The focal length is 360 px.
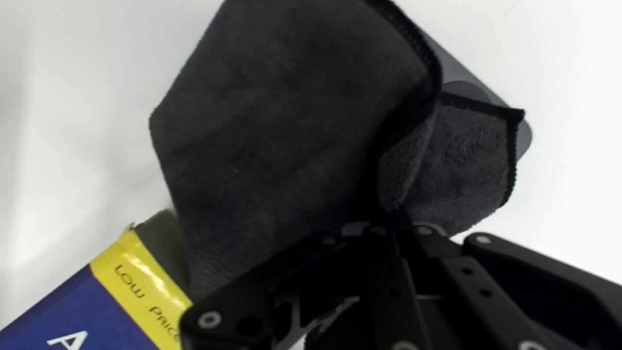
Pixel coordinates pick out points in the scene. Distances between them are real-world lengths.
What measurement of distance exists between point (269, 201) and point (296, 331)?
0.070m

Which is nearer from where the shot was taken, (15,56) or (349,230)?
(349,230)

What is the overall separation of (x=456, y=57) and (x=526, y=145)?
0.064 metres

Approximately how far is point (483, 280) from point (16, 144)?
0.227m

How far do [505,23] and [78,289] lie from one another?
0.820 ft

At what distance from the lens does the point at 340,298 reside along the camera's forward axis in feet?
0.409

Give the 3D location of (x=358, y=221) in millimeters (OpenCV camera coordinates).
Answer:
(19, 19, 152)

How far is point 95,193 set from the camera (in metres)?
0.192

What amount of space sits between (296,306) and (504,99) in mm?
168

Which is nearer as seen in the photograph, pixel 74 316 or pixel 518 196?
pixel 74 316

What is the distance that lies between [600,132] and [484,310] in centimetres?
18.6

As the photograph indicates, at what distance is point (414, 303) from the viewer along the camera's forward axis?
0.084 m

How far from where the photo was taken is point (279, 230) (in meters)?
0.164

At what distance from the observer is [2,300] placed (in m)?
0.193

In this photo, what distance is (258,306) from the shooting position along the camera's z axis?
0.090m

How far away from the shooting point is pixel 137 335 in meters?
0.154

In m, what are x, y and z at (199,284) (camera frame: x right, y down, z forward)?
(-0.049, 0.047, 0.155)

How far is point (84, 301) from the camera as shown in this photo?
0.153m

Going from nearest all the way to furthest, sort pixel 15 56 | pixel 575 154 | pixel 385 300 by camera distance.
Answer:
pixel 385 300 → pixel 15 56 → pixel 575 154

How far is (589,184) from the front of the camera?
0.680 ft

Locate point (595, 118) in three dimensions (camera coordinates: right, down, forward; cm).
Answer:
(16.2, -3.3, 20.5)

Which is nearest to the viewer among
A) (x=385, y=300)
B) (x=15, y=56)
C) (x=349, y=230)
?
(x=385, y=300)

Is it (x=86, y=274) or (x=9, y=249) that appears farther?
(x=9, y=249)
